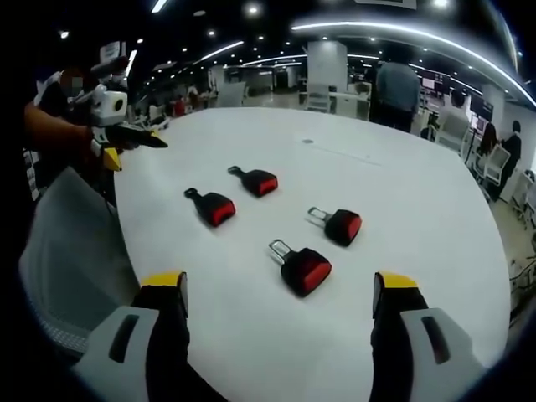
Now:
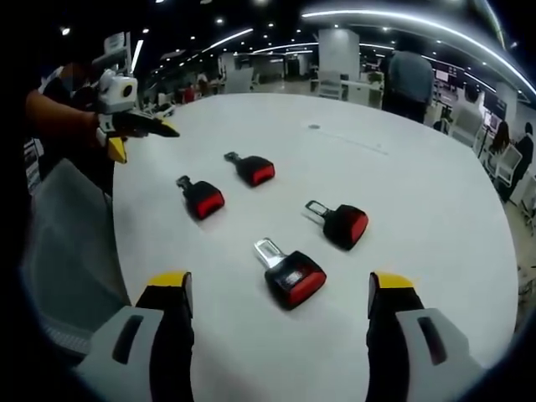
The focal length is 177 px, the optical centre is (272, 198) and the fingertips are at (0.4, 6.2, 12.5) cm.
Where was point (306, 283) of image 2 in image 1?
[316, 273]
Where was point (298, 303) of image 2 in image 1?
[310, 290]
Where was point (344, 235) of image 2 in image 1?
[343, 235]
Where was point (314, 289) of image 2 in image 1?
[322, 277]
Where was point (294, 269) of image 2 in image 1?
[306, 262]
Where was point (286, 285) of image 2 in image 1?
[300, 276]
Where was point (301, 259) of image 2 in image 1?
[310, 254]
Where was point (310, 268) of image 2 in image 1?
[318, 260]
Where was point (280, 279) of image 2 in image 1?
[294, 271]
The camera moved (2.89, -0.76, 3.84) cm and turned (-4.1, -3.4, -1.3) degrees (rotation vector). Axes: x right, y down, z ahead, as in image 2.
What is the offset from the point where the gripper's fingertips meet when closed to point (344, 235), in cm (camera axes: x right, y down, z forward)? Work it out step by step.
Match in image 1: (343, 235)
Lens distortion: too large to triangulate
Depth ≈ 19.7 cm
Right of the camera ≈ 8.7 cm
Down from the camera ≈ 4.5 cm
Offset = (right, down, depth) - fingertips = (8.7, 4.5, 19.7) - (0.4, 6.2, 12.5) = (8.3, -1.7, 7.2) cm
Between the fingers? no
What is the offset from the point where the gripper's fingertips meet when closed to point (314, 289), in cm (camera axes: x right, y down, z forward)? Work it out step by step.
Match in image 1: (322, 277)
Lens distortion: large, but it has little effect on this depth
With the camera's turn undone = (322, 277) rotated by (4.1, 3.4, 1.3) degrees = (330, 265)
Parallax in y = 265 - 289 = -24 px
Pixels from centre = 265 - 198 = 67 px
Depth = (focal length × move down - pixels from centre × move ahead) / parallax = (177 × (-0.76) - 67 × 3.84) / (-24) = (-134.52 - 257.28) / (-24) = -391.8 / (-24) = 16.3 cm
Right of the camera ≈ 4.4 cm
Down from the camera ≈ 9.5 cm
Offset = (right, down, depth) - fingertips = (4.4, 9.5, 16.3) - (0.4, 6.2, 12.5) = (4.0, 3.3, 3.8) cm
Between the fingers? no
